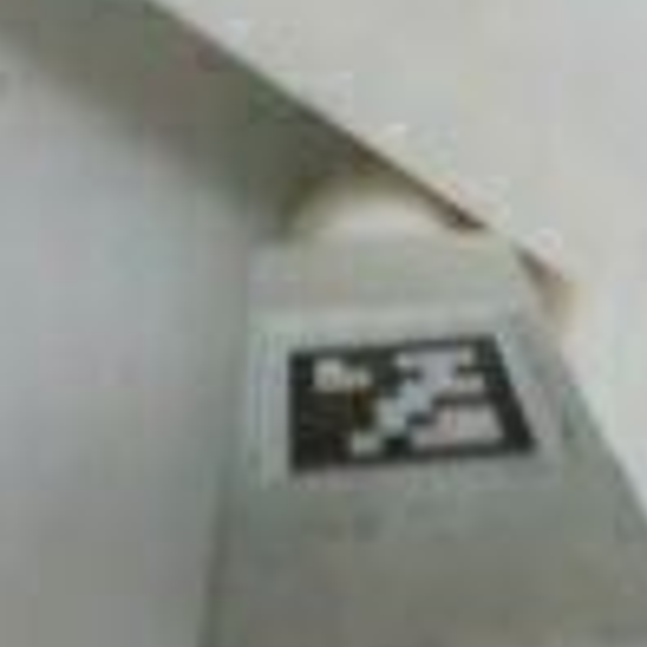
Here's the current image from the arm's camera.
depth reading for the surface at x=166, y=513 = 15.3 cm
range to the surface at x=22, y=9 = 14.4 cm
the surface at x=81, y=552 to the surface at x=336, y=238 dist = 5.6 cm
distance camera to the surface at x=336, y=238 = 12.0 cm
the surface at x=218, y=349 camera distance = 14.9 cm
